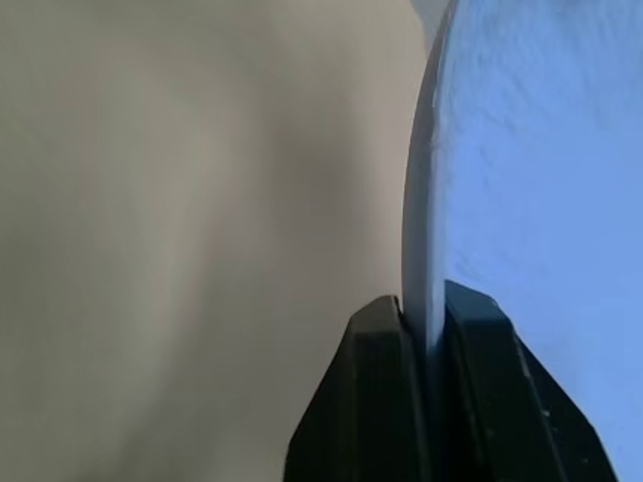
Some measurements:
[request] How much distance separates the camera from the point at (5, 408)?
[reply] 0.17 metres
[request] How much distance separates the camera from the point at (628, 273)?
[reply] 0.12 metres
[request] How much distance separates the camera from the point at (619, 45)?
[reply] 0.13 metres
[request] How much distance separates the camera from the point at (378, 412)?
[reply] 0.06 metres
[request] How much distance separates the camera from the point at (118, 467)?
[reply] 0.19 metres
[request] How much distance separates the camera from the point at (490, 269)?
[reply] 0.11 metres
